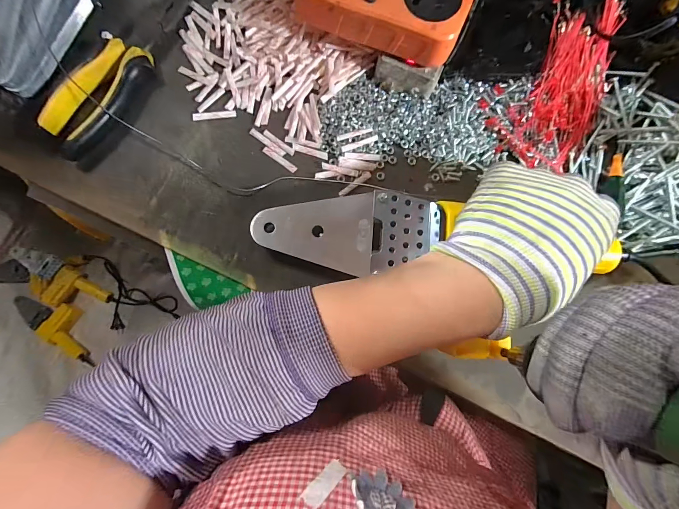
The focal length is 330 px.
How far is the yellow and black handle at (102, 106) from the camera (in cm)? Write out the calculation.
Edge pixels: (153, 56), (60, 150)
Real span ≈ 10.6 cm
Span in pixels = √((153 - 60)² + (150 - 56)²) = 132 px
Distance = focal length × real span / span in pixels = 330 × 10.6 / 132 = 26.5 cm
